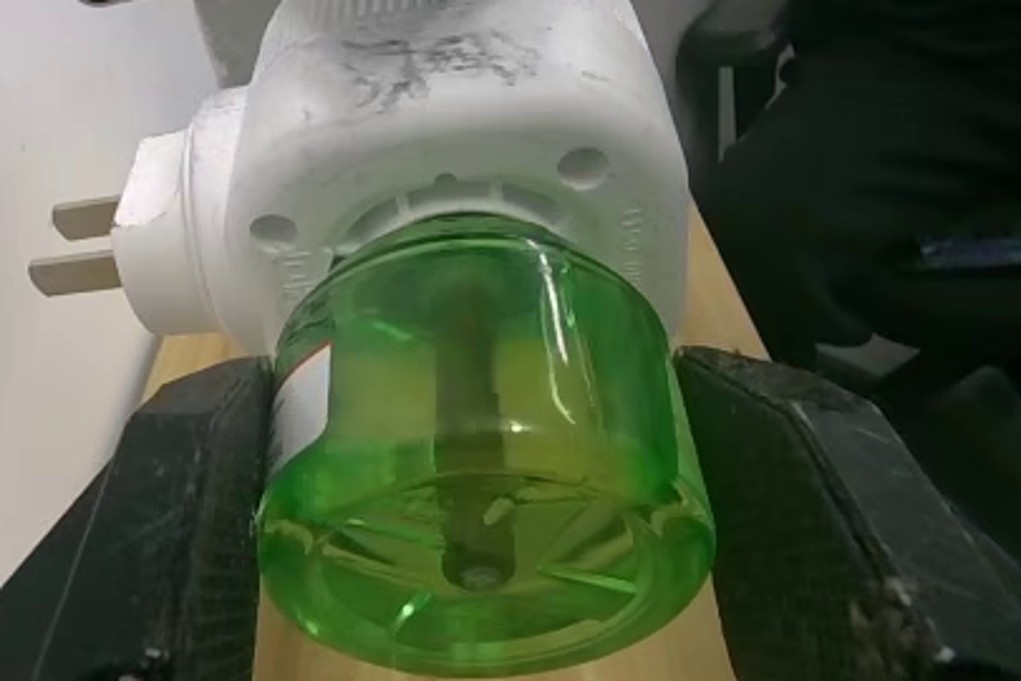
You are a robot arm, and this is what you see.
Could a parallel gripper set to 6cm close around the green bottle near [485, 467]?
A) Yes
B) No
A) Yes
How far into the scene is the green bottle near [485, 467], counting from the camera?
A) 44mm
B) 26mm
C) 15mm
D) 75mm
D) 75mm
